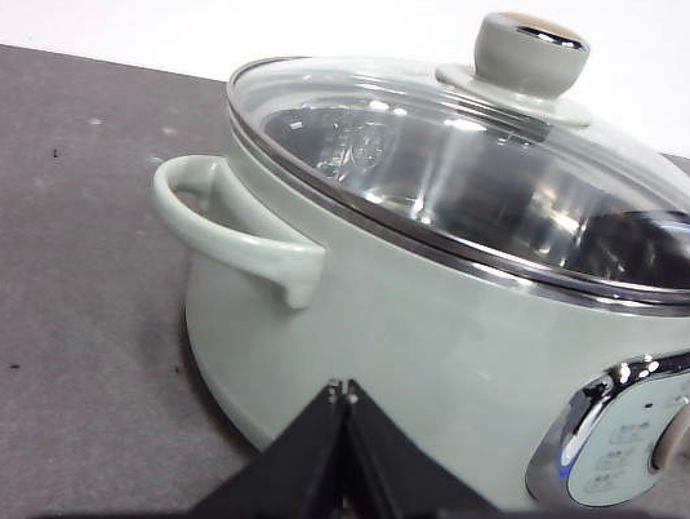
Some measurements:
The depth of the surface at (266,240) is 18.7 centimeters.
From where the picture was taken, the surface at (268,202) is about 20.3 centimeters away.
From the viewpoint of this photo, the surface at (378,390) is 19.9 centimeters away.
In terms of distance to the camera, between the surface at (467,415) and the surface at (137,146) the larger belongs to the surface at (137,146).
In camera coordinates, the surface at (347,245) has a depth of 18.5 centimeters.
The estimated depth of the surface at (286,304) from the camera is 20.4 centimeters.
